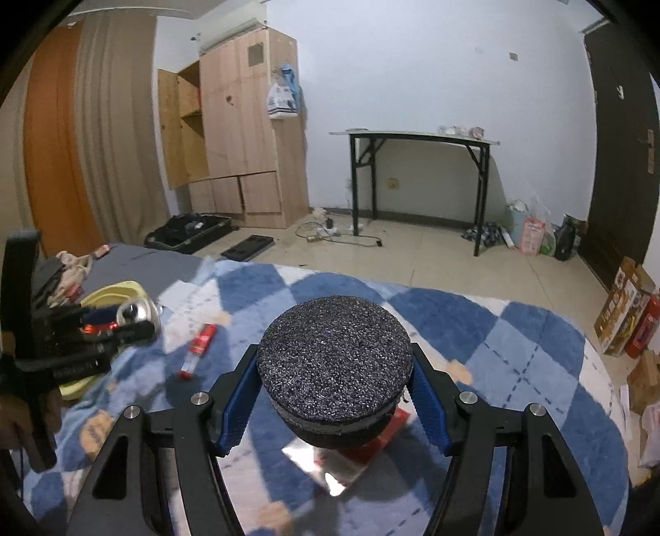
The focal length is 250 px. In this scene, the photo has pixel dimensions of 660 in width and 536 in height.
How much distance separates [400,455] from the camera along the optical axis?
0.17m

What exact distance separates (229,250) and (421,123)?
1629 mm

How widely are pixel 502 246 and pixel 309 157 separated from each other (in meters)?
1.70

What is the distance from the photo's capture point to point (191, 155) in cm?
200.2

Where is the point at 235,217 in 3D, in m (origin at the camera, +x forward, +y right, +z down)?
(2.075, -0.834, -0.597)

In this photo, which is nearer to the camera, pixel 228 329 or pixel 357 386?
pixel 357 386

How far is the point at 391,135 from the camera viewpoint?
132.4 centimetres

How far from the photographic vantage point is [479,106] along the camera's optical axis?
125.7cm

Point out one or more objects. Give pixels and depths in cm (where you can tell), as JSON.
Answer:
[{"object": "red packet", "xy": [387, 432]}, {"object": "black foam disc", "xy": [334, 363], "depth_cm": 9.9}]

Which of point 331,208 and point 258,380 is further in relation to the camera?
point 331,208

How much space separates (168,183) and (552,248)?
328.0 centimetres

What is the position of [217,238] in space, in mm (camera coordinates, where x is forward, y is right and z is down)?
(1909, -923, -385)

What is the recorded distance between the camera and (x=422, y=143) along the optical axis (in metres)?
1.60

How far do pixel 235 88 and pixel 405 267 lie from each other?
1834 mm

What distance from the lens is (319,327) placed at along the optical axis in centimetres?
11.5

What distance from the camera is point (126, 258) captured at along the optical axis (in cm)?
58.8

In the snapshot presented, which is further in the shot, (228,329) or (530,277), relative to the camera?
(530,277)

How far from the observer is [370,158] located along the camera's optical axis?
1.73 meters
